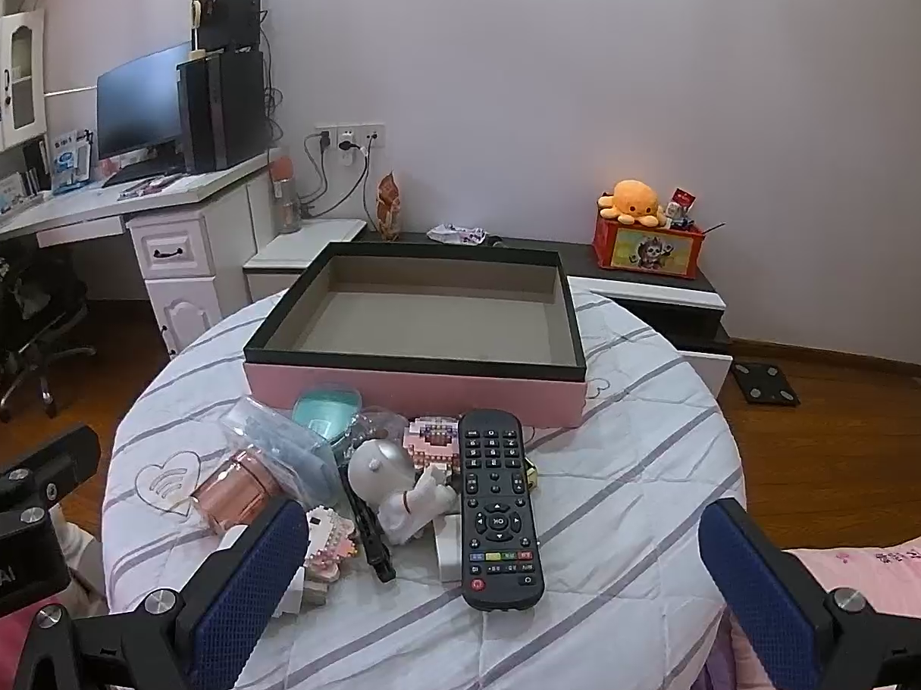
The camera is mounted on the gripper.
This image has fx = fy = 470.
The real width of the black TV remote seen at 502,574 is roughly 4.1 cm.
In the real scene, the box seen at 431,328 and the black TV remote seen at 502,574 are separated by 29.9 cm, point to point.
